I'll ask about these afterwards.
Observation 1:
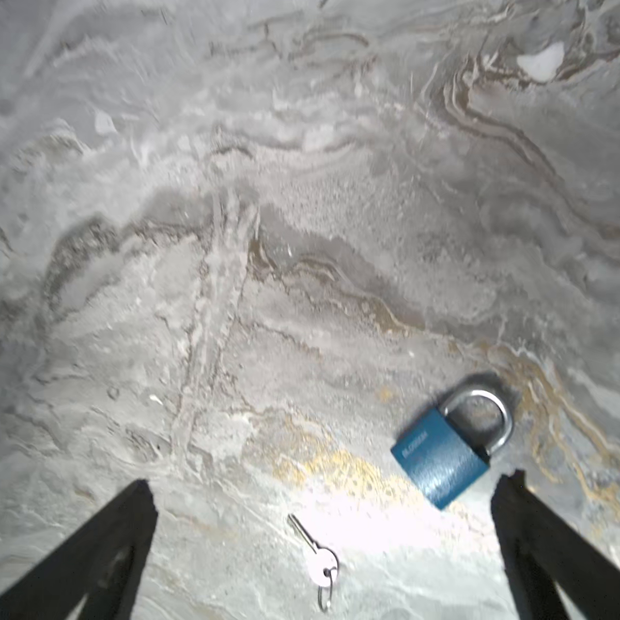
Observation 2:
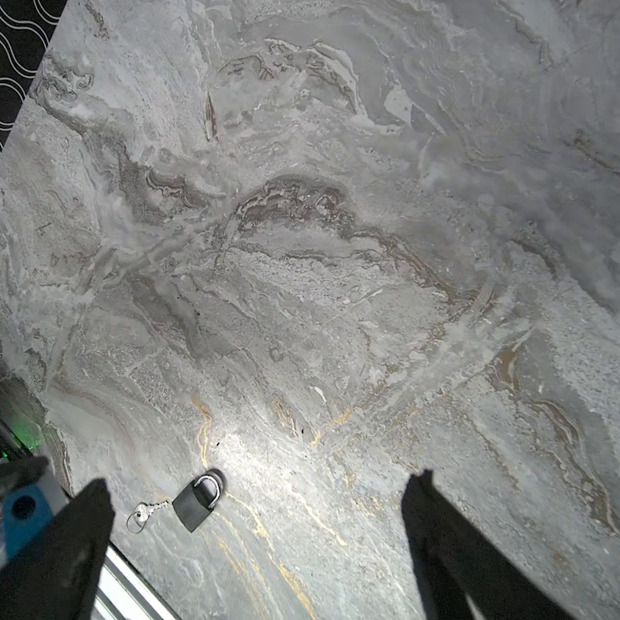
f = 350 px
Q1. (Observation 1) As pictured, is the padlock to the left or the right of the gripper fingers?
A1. right

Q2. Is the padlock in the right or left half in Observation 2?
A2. left

